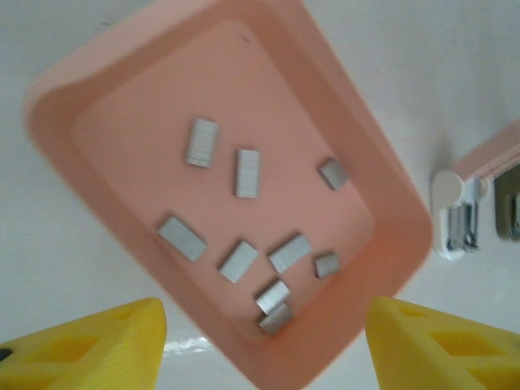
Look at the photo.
To line the gripper up with the shallow pink tray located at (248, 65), it should move one centimetre left and six centimetres up.
From the look of it, the shallow pink tray is eighteen centimetres from the camera.
